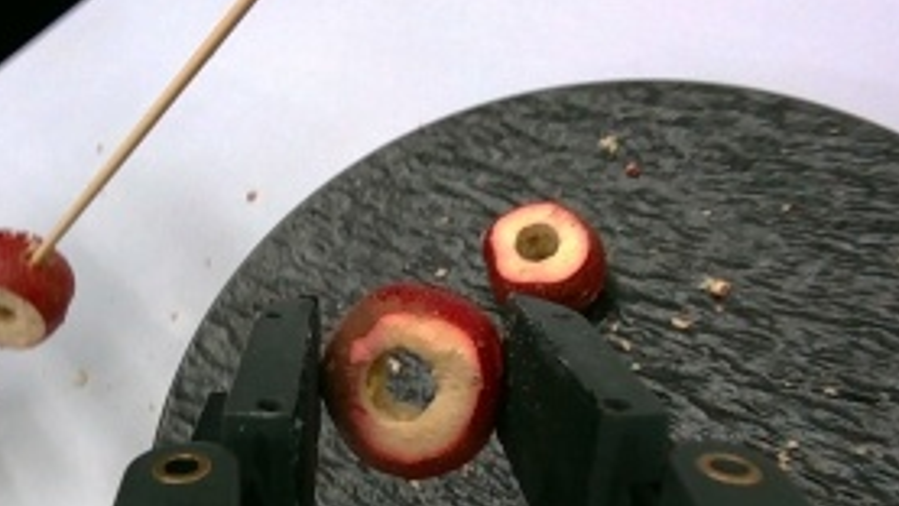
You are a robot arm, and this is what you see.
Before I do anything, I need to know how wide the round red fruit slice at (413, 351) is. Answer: Approximately 22 millimetres.
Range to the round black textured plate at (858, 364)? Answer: Approximately 148 millimetres.
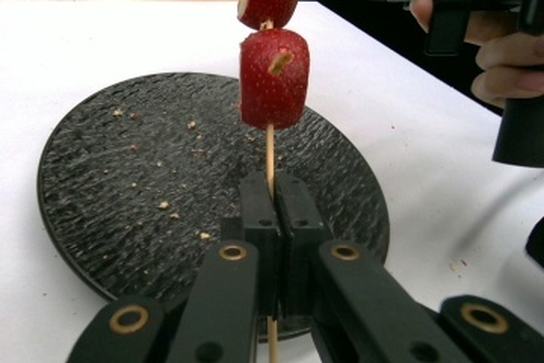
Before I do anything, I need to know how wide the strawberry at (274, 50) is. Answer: Approximately 19 millimetres.
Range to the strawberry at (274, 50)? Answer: Approximately 91 millimetres.
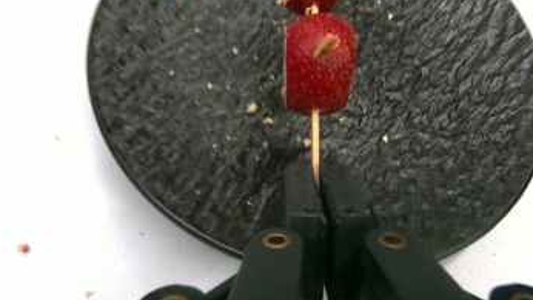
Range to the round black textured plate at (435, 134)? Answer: Approximately 153 millimetres.
